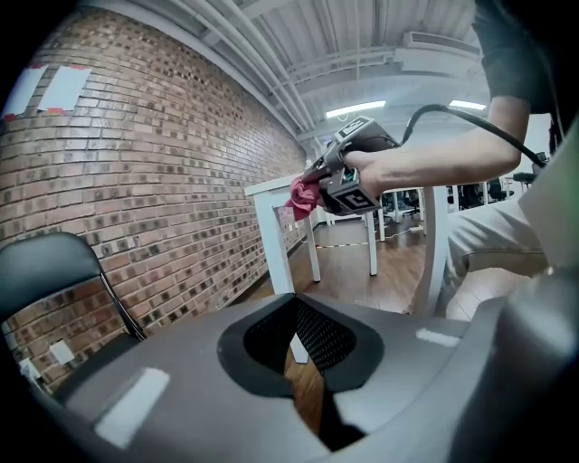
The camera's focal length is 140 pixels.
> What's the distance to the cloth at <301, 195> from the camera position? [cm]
28.4
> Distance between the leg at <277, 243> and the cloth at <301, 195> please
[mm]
172
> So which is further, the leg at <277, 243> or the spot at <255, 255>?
spot at <255, 255>
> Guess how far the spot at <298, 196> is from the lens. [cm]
28.9
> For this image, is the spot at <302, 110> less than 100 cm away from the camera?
No.
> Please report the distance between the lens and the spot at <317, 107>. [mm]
2605
